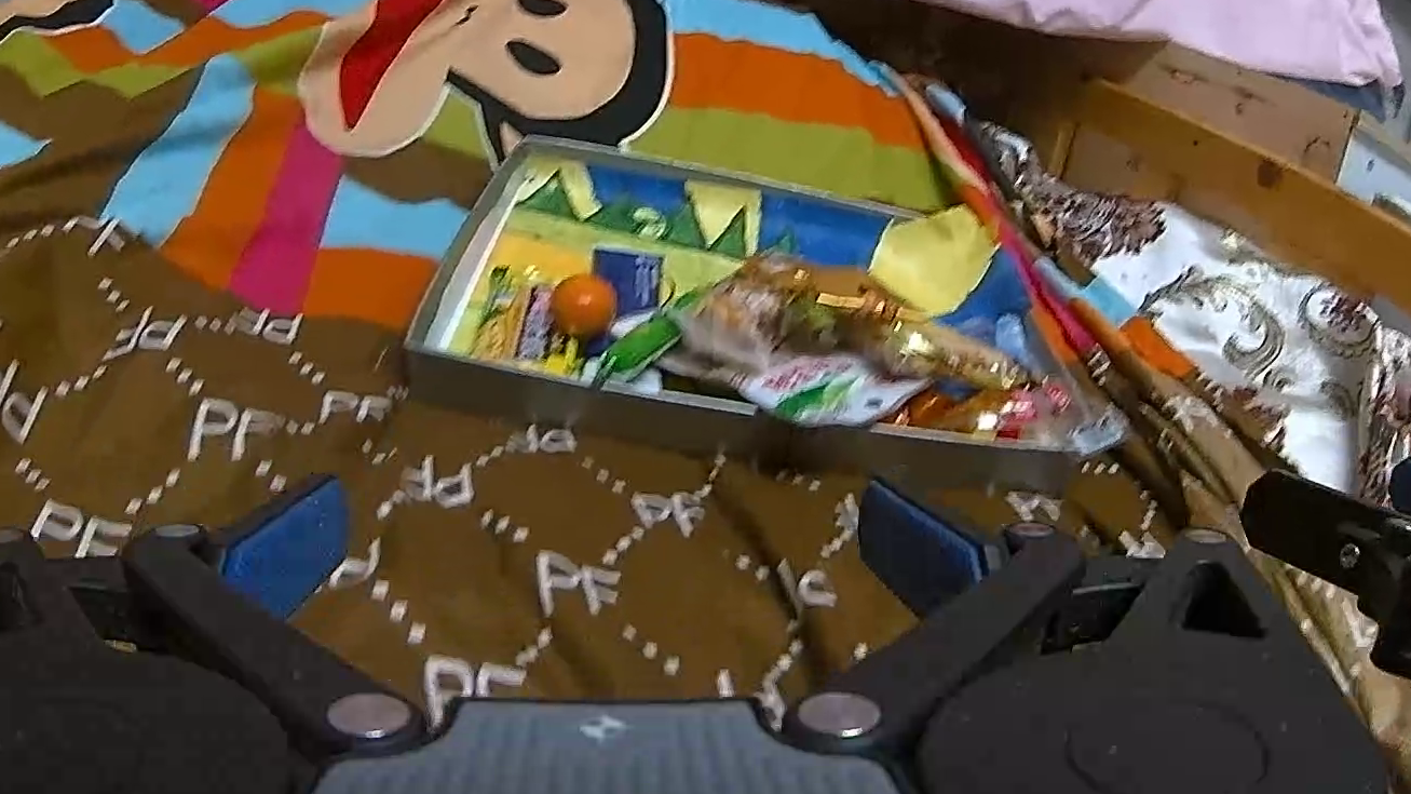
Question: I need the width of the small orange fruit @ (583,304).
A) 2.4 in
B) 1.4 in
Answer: B

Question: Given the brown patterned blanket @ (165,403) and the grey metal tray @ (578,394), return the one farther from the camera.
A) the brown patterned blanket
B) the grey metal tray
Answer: B

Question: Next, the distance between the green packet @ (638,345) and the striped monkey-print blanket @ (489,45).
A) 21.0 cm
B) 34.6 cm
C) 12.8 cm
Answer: B

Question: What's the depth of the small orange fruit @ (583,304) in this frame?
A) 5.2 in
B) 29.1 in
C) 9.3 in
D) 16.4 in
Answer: D

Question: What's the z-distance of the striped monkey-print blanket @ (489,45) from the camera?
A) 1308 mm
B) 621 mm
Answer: B

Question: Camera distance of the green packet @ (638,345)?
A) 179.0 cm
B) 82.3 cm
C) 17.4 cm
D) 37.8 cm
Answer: D

